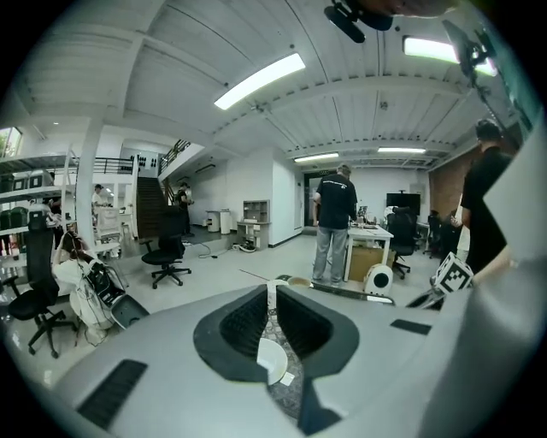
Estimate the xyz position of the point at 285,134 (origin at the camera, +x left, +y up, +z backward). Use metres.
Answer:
(-0.362, 2.073, -2.742)

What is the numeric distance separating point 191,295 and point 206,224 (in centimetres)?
337.9

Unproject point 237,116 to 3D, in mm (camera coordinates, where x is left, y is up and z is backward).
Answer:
(655, 2039, -2071)

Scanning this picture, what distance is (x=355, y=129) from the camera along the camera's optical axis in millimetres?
2236

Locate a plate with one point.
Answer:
(271, 364)

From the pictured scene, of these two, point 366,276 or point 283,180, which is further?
point 283,180

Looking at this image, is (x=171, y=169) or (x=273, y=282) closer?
(x=273, y=282)

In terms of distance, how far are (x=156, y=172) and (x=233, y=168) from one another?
603.9 centimetres

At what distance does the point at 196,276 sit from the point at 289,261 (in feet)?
5.825

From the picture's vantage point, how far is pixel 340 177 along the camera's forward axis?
4.746ft

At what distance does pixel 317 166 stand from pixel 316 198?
343.0 cm

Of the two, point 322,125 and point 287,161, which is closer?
point 322,125

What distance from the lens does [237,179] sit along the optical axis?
13.131ft

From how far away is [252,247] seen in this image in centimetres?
324.3

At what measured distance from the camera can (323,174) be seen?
4.830 m

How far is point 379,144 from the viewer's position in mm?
2376

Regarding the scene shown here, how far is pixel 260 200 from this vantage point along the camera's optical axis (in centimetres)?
348.8

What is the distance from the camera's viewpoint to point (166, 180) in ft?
15.772
